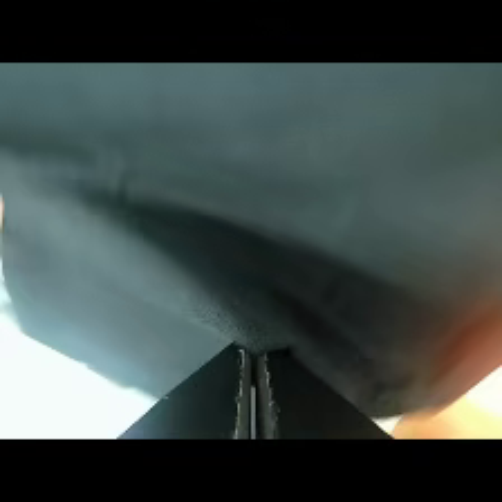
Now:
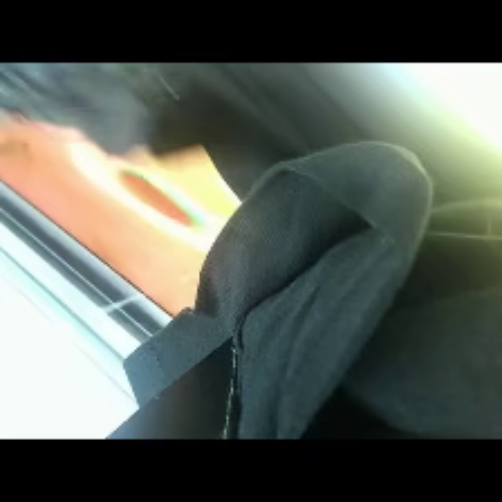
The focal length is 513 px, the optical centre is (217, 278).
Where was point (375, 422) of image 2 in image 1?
on the gripper
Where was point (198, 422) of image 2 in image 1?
on the gripper
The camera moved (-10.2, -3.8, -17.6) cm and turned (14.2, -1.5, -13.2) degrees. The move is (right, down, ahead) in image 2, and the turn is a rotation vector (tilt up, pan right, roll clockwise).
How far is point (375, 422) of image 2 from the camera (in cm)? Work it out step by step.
Match in image 1: it moves with the camera, so can't triangulate
Estimated depth ~ 10.2 cm
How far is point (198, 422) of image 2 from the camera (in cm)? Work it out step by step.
Match in image 1: it moves with the camera, so can't triangulate
Estimated depth ~ 10.3 cm
